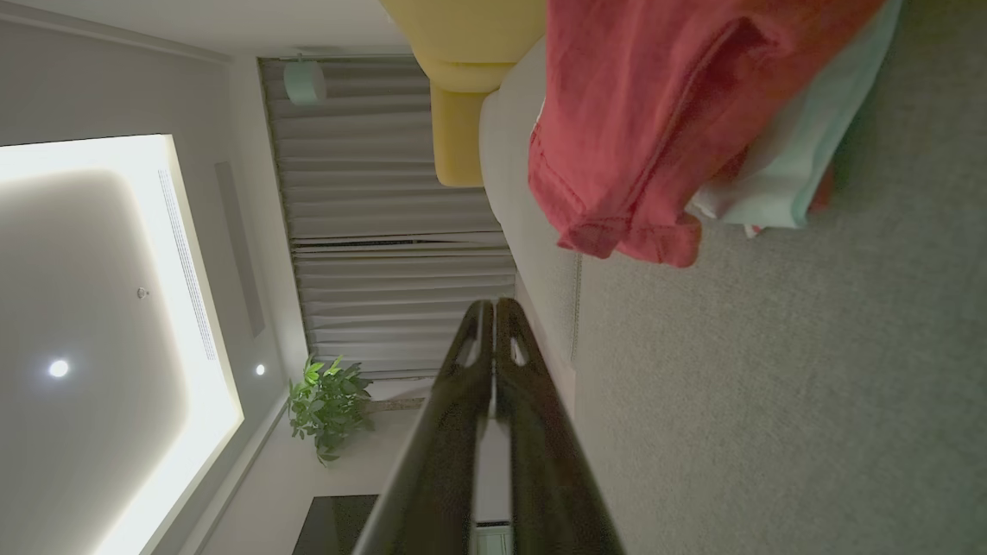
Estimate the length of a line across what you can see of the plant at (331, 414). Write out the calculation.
Actual size: about 71.9 cm
Endpoints: (329, 367), (333, 459)
Apparent size = sqrt((333 - 329)^2 + (459 - 367)^2) = 92 px
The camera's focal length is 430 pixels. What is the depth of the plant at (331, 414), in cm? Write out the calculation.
Distance = focal length * actual size / apparent size = 430 * 71.9 / 92 = 336.1 cm
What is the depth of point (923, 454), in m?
0.103
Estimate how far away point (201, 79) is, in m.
2.982
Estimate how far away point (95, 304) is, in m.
2.171
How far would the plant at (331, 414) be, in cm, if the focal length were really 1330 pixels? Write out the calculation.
Distance = focal length * actual size / apparent size = 1330 * 71.9 / 92 = 1039.4 cm
